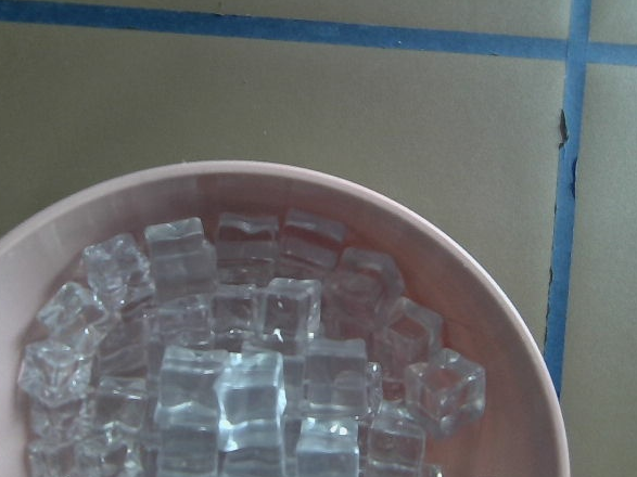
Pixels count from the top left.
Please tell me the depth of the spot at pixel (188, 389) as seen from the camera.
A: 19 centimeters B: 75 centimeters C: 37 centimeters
A
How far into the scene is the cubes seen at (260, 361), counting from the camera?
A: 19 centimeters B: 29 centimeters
A
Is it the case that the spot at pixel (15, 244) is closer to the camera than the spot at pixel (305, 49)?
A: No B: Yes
B
